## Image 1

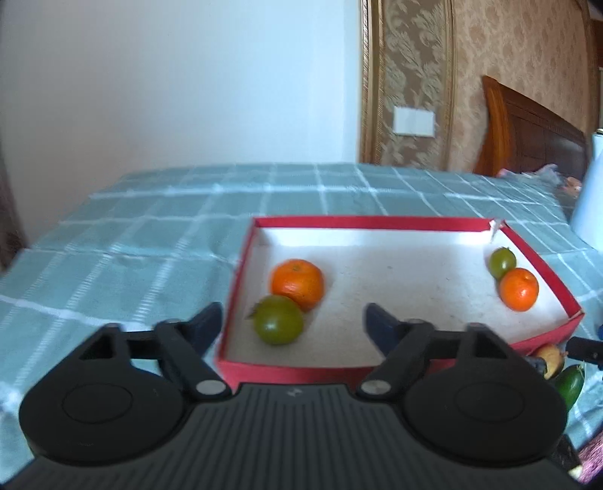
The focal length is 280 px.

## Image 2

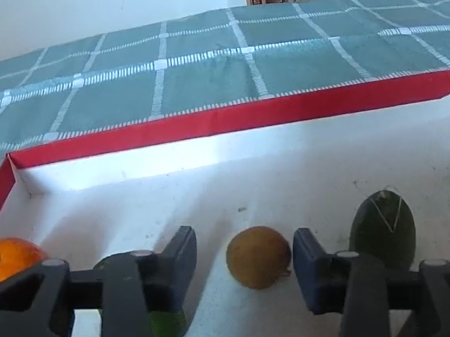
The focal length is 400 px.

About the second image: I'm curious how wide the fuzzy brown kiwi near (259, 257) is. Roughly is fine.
1 in
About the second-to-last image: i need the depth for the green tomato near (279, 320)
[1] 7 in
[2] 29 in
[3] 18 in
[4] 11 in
1
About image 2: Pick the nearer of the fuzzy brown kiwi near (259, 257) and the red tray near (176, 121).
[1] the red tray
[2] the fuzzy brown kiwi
2
